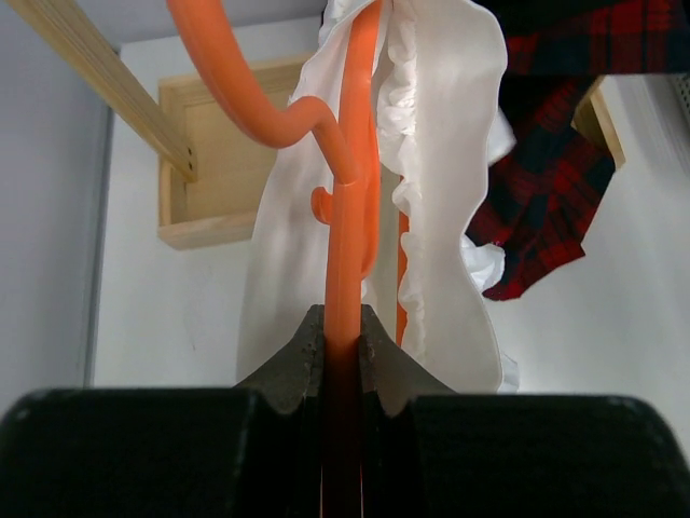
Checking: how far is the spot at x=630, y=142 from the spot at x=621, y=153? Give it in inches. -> Approximately 3.1 inches.
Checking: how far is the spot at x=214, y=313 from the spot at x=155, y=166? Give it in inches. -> Approximately 9.3 inches.
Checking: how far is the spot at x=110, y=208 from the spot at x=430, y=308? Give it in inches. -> Approximately 21.9 inches.
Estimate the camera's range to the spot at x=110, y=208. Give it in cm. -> It's roughly 58.4 centimeters from the lens.
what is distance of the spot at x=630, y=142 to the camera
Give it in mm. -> Around 553 millimeters.
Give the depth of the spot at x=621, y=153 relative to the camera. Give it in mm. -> Close to 497 millimeters.
